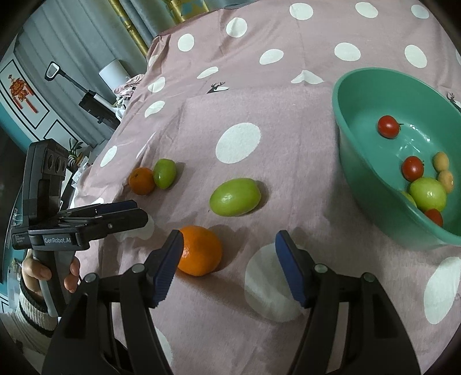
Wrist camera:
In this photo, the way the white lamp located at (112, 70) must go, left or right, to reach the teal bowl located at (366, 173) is right.
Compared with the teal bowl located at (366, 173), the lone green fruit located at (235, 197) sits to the left in the photo.
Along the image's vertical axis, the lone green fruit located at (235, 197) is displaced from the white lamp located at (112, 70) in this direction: down.
